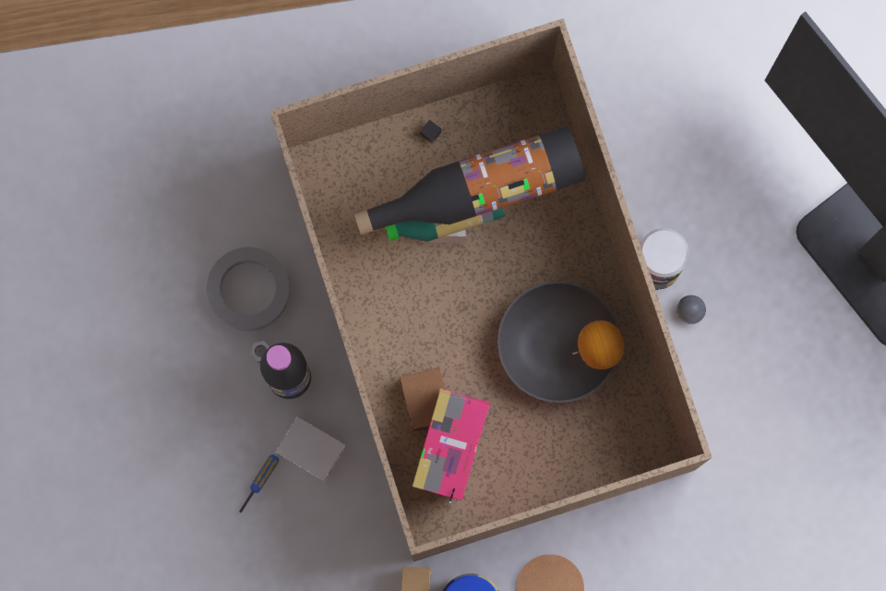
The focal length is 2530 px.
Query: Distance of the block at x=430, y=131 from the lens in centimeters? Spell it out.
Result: three hundred forty-six centimetres
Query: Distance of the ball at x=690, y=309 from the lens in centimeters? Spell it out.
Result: three hundred forty-one centimetres
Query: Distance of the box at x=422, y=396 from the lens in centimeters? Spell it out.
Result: three hundred forty centimetres
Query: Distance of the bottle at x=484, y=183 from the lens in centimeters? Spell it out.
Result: three hundred twenty-seven centimetres
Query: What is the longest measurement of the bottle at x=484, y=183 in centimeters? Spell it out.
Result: thirty centimetres
